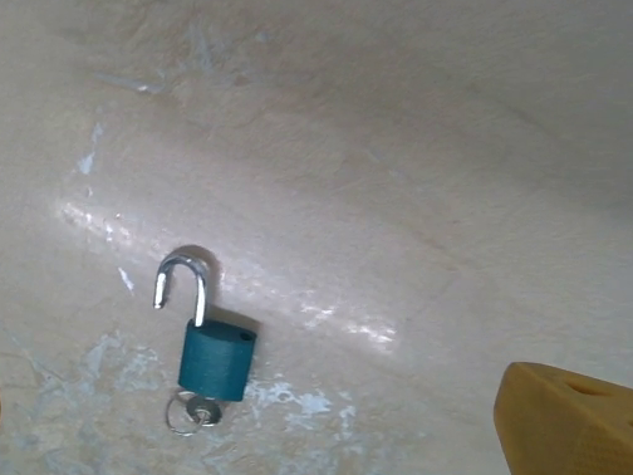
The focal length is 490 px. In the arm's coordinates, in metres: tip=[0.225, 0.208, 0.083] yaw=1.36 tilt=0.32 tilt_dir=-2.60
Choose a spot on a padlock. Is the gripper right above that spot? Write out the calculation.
Padlock: pixel (216, 361)
Going straight down, the gripper lands at: (301, 266)
Error right in the image ≈ -0.028 m
Error up in the image ≈ -0.033 m
Image right, in the arm's axes = (cos(yaw), sin(yaw)) = (cos(1.36), sin(1.36)) = (0.209, 0.978)
Image up, in the arm's axes = (-sin(yaw), cos(yaw)) = (-0.978, 0.209)
Move = error right · image right + error up · image up = -0.028 · (0.209, 0.978) + (-0.033) · (-0.978, 0.209) = (0.026, -0.034) m
Goal = tip + move = (0.225, 0.208) + (0.026, -0.034) = (0.251, 0.174) m
Length of the move = √(0.026² + (-0.034)²) = 0.043 m
Lined up (within 0.02 m)? 0.043 ≥ 0.02, so no
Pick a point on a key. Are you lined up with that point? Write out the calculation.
Key: pixel (201, 411)
Going straight down, the gripper lands at: (301, 266)
Error right in the image ≈ -0.036 m
Error up in the image ≈ -0.059 m
Image right, in the arm's axes = (cos(yaw), sin(yaw)) = (cos(1.36), sin(1.36)) = (0.209, 0.978)
Image up, in the arm's axes = (-sin(yaw), cos(yaw)) = (-0.978, 0.209)
Move = error right · image right + error up · image up = -0.036 · (0.209, 0.978) + (-0.059) · (-0.978, 0.209) = (0.050, -0.048) m
Goal = tip + move = (0.225, 0.208) + (0.050, -0.048) = (0.275, 0.160) m
Length of the move = √(0.050² + (-0.048)²) = 0.069 m
Lined up (within 0.02 m)? 0.069 ≥ 0.02, so no
